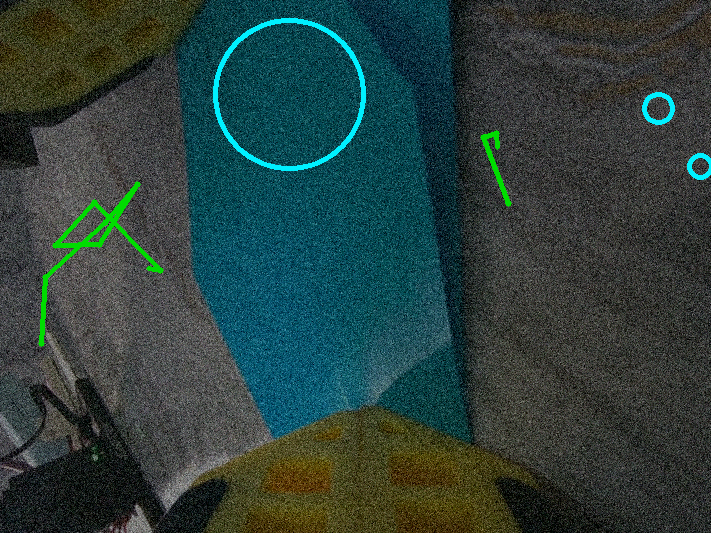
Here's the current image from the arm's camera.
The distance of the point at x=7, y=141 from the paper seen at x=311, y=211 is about 10.2 cm.
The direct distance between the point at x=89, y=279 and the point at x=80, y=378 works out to 18.7 cm.
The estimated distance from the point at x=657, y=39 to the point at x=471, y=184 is 2.7 cm.
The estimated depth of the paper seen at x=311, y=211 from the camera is 9.4 cm.
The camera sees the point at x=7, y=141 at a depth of 12.7 cm.
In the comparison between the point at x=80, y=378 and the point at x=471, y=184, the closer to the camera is the point at x=471, y=184.
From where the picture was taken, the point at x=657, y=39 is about 4.5 cm away.
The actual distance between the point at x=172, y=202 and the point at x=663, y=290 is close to 14.5 cm.
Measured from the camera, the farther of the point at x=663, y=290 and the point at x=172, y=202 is the point at x=172, y=202.
